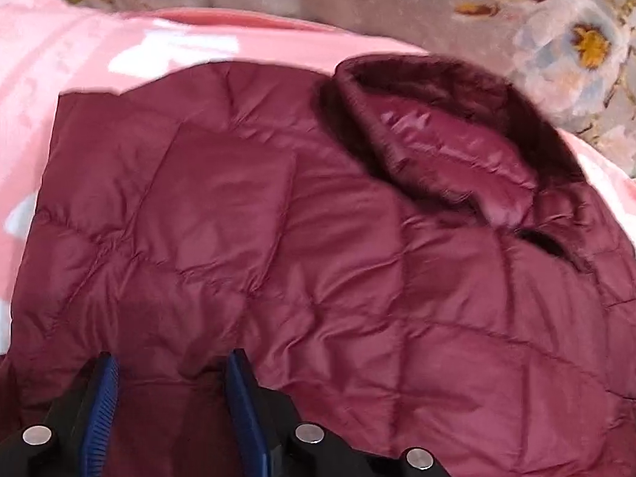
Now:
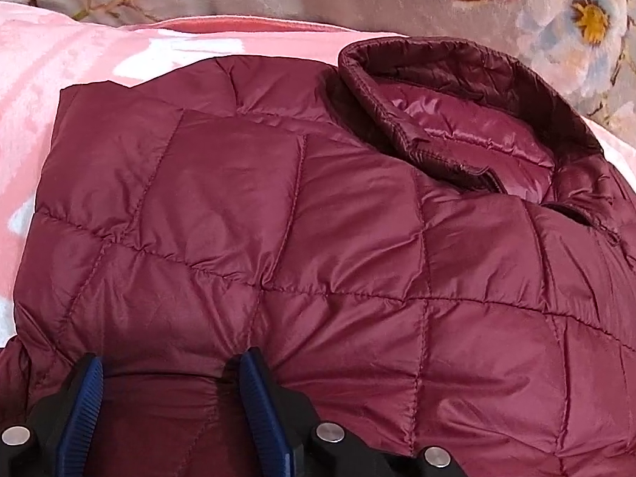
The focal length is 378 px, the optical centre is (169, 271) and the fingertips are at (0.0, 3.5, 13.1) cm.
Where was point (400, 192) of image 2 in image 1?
[384, 215]
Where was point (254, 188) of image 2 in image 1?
[246, 201]
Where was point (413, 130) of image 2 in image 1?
[401, 151]
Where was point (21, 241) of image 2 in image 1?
[19, 243]
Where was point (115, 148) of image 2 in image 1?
[114, 157]
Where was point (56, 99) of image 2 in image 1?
[52, 98]
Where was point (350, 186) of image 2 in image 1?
[337, 207]
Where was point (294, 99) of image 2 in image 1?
[288, 110]
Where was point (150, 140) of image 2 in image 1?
[147, 151]
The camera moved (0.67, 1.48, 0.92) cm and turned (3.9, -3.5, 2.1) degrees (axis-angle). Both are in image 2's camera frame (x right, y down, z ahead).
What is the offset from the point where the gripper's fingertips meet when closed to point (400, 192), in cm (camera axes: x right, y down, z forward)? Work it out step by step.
In image 1: (384, 215)
Lens distortion: too large to triangulate
Depth by eye: about 13.9 cm
Right of the camera: about 10.0 cm
Down from the camera: about -3.4 cm
Offset = (right, down, depth) - fingertips = (10.0, -3.4, 13.9) - (0.0, 3.5, 13.1) = (10.0, -6.9, 0.8) cm
Would closing now pinch that exact spot? no
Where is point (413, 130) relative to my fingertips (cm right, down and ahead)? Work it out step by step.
In image 1: (401, 151)
Lens distortion: too large to triangulate
Depth by eye: about 15.8 cm
Right of the camera: about 12.8 cm
Down from the camera: about -7.4 cm
Offset = (right, down, depth) - fingertips = (12.8, -7.4, 15.8) - (0.0, 3.5, 13.1) = (12.8, -10.9, 2.7) cm
Would closing now pinch that exact spot? no
